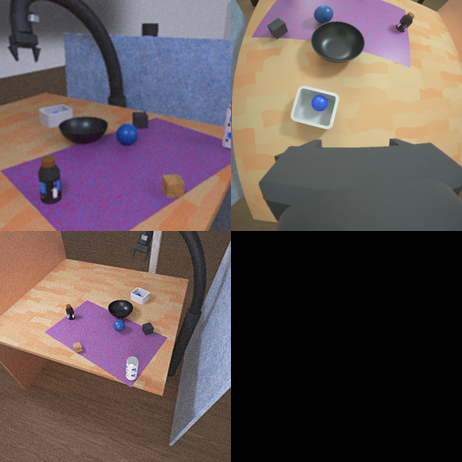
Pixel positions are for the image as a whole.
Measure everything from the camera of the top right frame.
(1) how far away is the bowl from the camera in this shot
A: 20 cm
B: 39 cm
Solution: B
(2) how far away is the bin from the camera in this shot
A: 35 cm
B: 25 cm
Solution: A
(3) how far away is the block from the camera in this shot
A: 45 cm
B: 32 cm
C: 22 cm
Solution: B
(4) how far away is the ball near (319,102) from the camera in this shot
A: 192 cm
B: 58 cm
C: 106 cm
D: 32 cm
Solution: D
(5) What's the sideways correction so the jaws line up with the bowl?
A: right by 4 cm
B: left by 4 cm
Solution: B
(6) which direction should the robot hand go, and how much, to face the block straight on
A: left by 23 cm, up by 26 cm
B: right by 23 cm, down by 26 cm
C: right by 23 cm, up by 26 cm
D: left by 23 cm, down by 26 cm
Solution: A
(7) Looking down from my wrist, is the bin off to my left?
A: Yes
B: No
Solution: A
